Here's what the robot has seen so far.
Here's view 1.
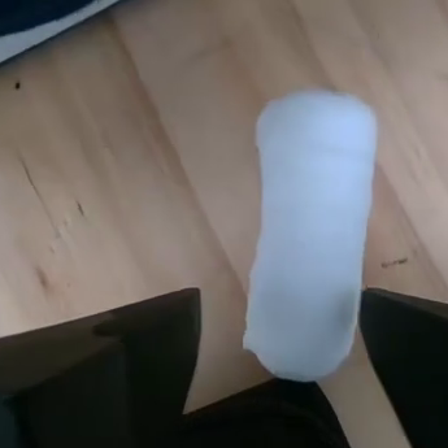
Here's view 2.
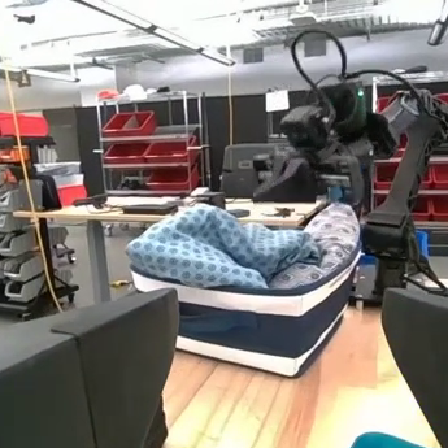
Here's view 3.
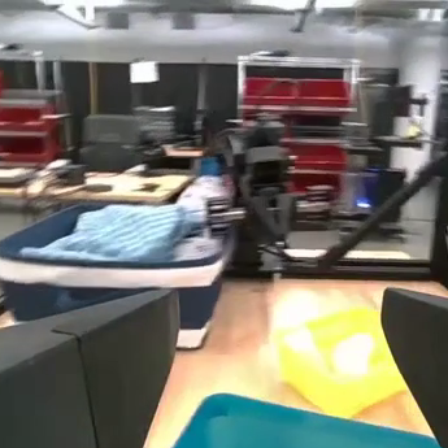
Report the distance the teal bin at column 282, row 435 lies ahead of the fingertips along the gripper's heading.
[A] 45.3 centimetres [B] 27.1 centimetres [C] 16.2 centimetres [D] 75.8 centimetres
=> C
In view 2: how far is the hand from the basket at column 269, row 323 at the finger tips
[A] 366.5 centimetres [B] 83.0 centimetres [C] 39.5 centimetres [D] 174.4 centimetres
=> C
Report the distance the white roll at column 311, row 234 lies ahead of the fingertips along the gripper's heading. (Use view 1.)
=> 0.8 centimetres.
